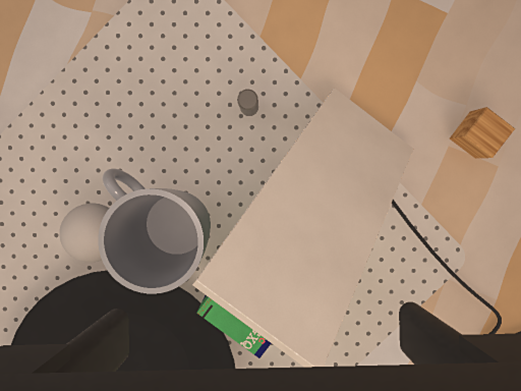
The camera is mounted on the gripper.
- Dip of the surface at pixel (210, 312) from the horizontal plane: 0 degrees
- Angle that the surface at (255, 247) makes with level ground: 40 degrees
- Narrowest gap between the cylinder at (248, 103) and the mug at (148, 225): 9.2 centimeters
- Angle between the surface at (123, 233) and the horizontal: 86 degrees
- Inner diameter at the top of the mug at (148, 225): 7.5 centimeters
